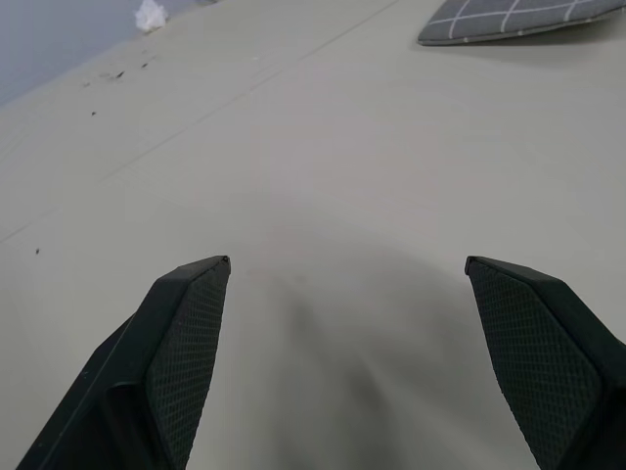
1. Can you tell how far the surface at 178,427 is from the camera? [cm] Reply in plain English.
From the viewpoint of this photo, the surface at 178,427 is 6.8 centimeters away.
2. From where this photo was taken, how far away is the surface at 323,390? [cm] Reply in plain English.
From the lens, the surface at 323,390 is about 11.9 centimeters away.
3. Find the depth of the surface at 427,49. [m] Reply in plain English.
The surface at 427,49 sits 0.252 meters from the camera.
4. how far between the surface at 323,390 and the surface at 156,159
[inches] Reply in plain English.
Measured in 3D, the distance from the surface at 323,390 to the surface at 156,159 is 8.1 inches.
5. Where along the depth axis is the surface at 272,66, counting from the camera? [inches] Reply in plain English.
The range from the camera to the surface at 272,66 is 12.4 inches.
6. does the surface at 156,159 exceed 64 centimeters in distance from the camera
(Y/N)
N
